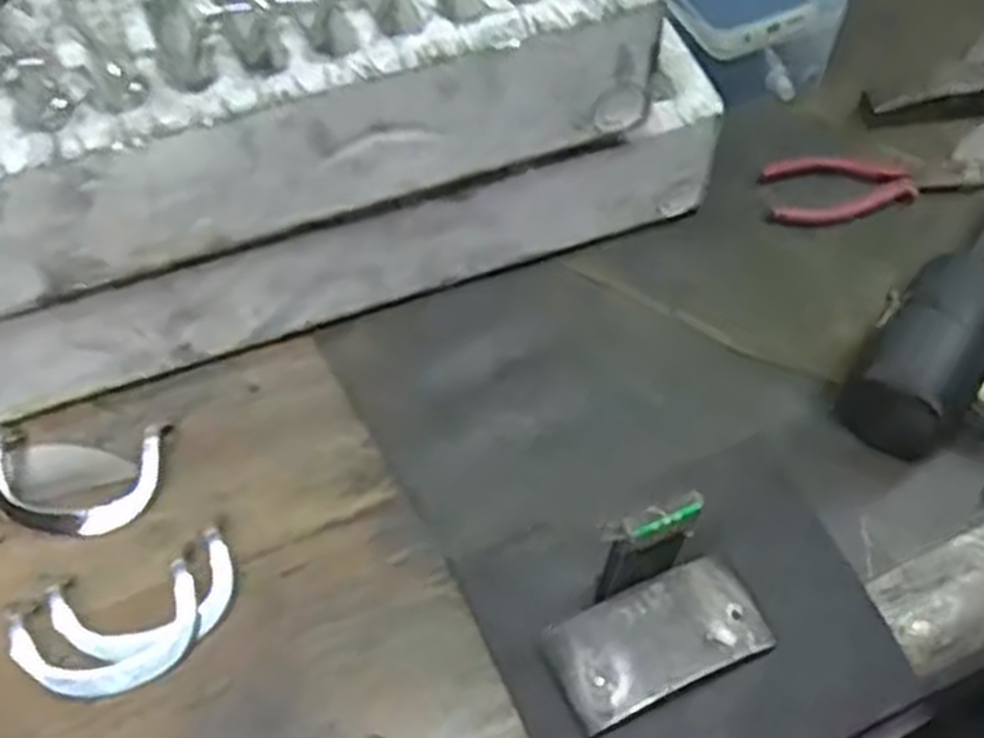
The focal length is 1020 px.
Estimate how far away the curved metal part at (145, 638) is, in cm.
54.4
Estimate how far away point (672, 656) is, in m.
0.531
